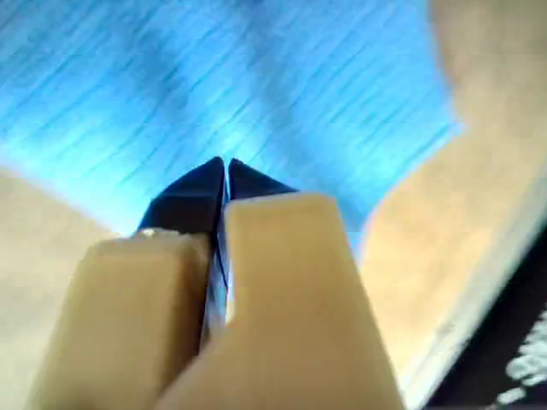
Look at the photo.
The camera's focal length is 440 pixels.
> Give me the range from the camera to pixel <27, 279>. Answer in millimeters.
141 millimeters
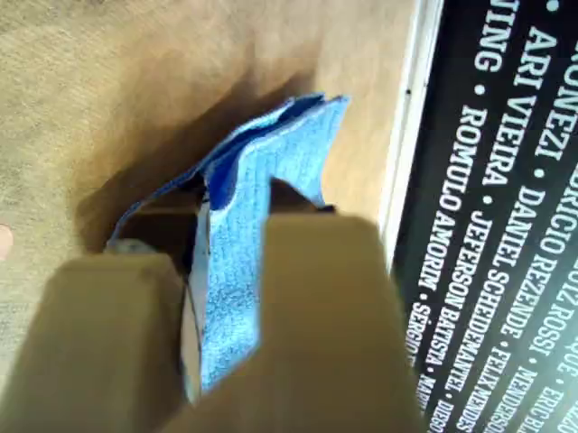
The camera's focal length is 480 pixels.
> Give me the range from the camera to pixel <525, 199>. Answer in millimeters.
578 millimeters
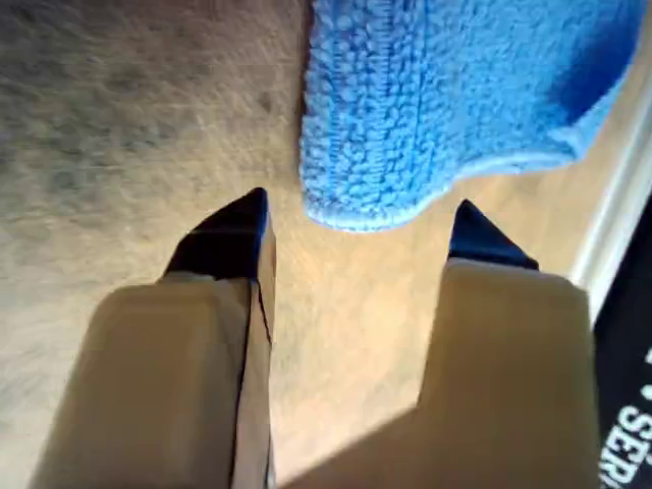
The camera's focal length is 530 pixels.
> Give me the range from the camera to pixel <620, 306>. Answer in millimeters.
412 millimeters
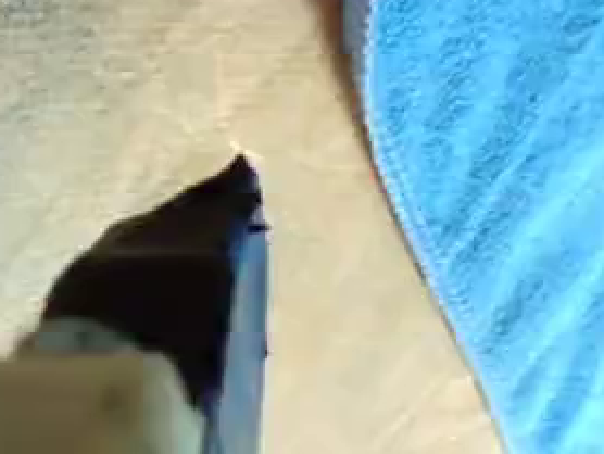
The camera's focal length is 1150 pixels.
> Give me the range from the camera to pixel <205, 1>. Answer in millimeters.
155 millimeters
